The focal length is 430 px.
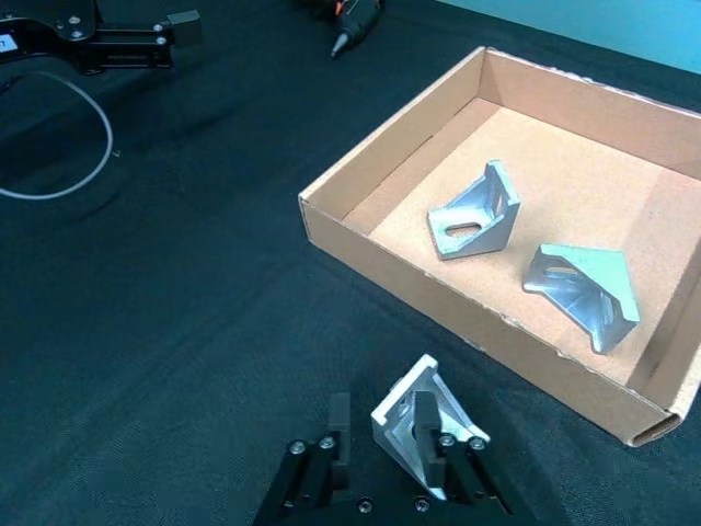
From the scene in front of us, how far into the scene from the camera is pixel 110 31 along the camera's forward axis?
9.54 inches

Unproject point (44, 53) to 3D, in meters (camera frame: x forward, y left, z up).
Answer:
(0.244, 0.174, 0.120)

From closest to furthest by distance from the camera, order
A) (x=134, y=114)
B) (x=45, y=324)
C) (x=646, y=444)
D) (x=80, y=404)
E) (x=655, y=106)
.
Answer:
(x=646, y=444)
(x=80, y=404)
(x=45, y=324)
(x=655, y=106)
(x=134, y=114)

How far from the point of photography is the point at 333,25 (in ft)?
1.45

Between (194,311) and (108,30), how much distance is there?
16.7 centimetres

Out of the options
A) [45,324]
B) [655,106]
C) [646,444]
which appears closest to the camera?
[646,444]

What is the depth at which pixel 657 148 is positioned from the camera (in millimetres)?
288

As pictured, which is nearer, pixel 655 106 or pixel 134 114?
pixel 655 106

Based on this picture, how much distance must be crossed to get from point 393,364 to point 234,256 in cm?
12.0

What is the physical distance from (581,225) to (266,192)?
20.6cm

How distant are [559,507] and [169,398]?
0.19 metres

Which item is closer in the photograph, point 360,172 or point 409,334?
point 409,334

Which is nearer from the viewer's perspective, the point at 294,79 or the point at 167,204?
the point at 167,204

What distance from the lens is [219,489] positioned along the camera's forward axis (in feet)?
0.63

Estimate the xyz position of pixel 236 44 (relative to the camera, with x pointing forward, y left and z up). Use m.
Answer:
(0.432, 0.115, 0.222)

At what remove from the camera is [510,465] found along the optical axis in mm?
189

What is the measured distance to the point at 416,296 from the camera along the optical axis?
228 mm

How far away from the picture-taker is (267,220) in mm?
286

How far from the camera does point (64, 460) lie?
8.00 inches

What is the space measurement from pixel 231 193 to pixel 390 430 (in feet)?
0.65

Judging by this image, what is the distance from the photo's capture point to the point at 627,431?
7.28 inches

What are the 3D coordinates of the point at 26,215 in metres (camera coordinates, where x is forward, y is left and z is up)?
(0.303, 0.229, 0.034)

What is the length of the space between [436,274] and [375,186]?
80mm
